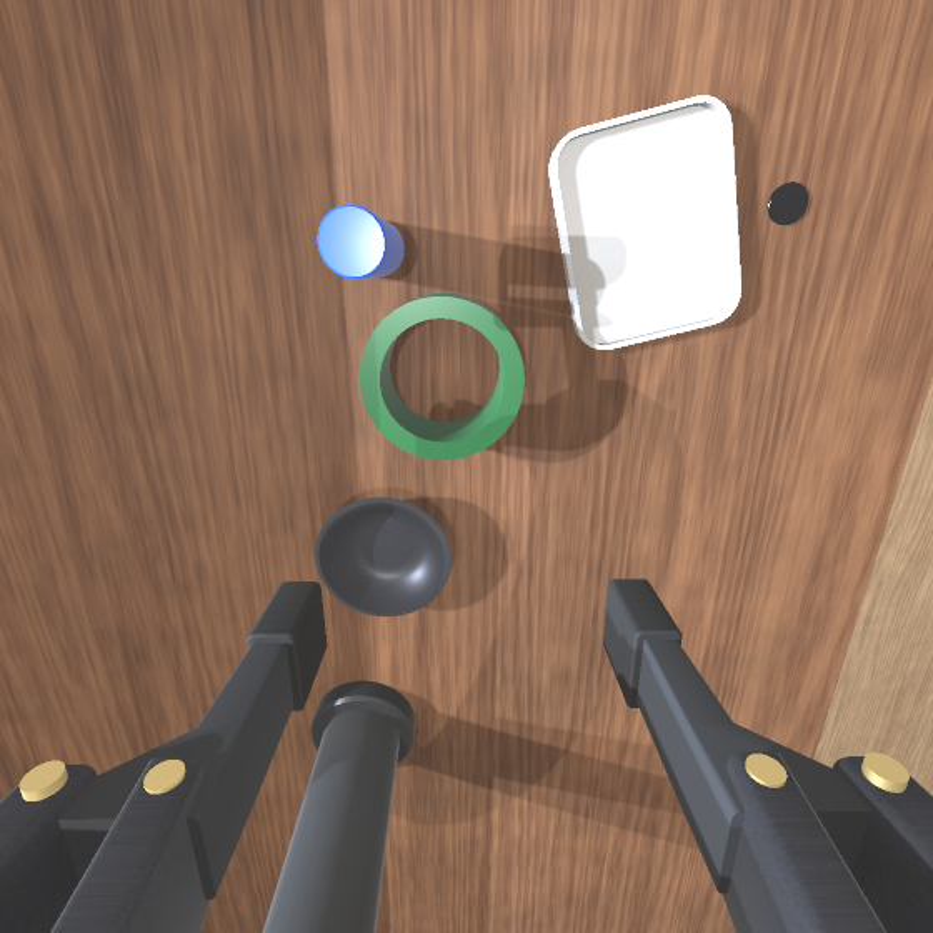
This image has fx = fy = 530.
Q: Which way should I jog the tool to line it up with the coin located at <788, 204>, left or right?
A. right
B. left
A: A
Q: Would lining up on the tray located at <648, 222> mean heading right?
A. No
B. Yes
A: B
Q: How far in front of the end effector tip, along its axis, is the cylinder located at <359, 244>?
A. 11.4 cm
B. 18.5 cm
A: B
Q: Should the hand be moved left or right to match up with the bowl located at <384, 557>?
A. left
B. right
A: A
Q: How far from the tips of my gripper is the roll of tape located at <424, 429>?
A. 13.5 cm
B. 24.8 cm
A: B
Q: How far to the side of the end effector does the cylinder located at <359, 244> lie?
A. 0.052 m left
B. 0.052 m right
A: A
